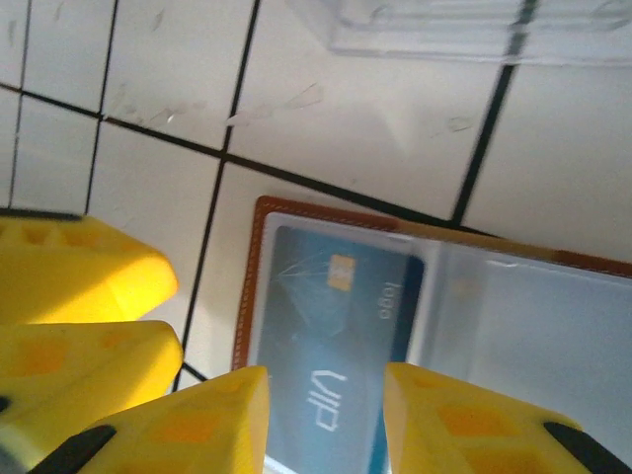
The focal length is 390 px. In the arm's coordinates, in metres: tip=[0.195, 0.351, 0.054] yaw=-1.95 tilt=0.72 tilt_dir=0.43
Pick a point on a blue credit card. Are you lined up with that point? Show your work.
Blue credit card: at (341, 298)
Where the gripper would land, going straight down: (380, 352)
Gap right in the picture ≈ -0.013 m
Gap up in the picture ≈ 0.015 m
Picture right, in the arm's axes = (cos(yaw), sin(yaw)) = (cos(-1.95), sin(-1.95)) = (-0.370, -0.929)
Picture up, in the arm's axes = (-sin(yaw), cos(yaw)) = (0.929, -0.370)
Move = gap right × picture right + gap up × picture up = -0.013 × (-0.370, -0.929) + 0.015 × (0.929, -0.370) = (0.019, 0.007) m
Target = tip + move = (0.195, 0.351) + (0.019, 0.007) = (0.214, 0.358) m
Length of the move = √(0.019² + 0.007²) = 0.02025 m
Lined up (within 0.02 m)? 0.02025 ≥ 0.02, so no
